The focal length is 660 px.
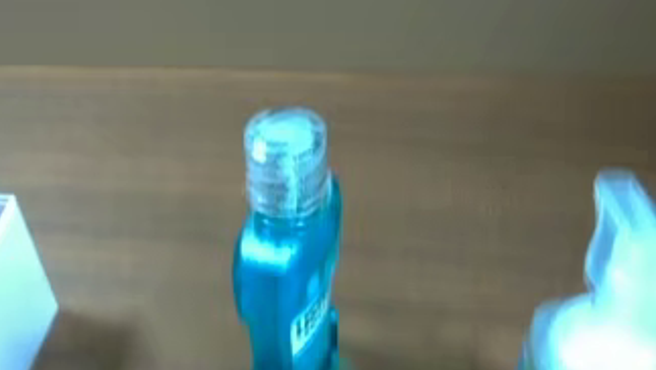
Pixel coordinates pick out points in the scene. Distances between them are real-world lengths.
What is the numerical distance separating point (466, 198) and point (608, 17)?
0.221 m

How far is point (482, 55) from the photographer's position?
0.606 m

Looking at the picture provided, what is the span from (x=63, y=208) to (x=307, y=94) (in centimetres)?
23.3

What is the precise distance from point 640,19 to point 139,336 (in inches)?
18.81

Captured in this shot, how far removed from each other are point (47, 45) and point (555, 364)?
1.803ft

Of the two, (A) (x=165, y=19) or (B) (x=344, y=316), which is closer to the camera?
(B) (x=344, y=316)

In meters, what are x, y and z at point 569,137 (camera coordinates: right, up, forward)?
(0.190, 0.038, 0.542)

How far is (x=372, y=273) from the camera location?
427 millimetres

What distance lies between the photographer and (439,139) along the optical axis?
53.9cm

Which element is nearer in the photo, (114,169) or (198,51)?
(114,169)

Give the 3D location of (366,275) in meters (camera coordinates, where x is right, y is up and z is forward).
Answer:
(0.024, -0.058, 0.426)

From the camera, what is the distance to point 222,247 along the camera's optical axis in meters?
0.443

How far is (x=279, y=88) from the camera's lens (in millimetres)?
594

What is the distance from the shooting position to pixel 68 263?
1.404 feet

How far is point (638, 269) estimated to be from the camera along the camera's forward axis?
0.213 meters

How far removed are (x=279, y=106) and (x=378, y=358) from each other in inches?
10.43

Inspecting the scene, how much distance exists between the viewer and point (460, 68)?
615mm

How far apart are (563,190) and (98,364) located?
0.341m

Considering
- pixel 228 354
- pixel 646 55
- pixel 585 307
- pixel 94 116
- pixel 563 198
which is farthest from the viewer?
pixel 646 55

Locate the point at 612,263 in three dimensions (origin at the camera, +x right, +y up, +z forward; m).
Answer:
(0.090, -0.025, 0.218)

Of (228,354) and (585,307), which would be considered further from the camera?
(228,354)

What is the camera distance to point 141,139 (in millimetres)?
536

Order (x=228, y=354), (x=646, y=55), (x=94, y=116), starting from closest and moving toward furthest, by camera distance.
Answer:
(x=228, y=354) → (x=94, y=116) → (x=646, y=55)
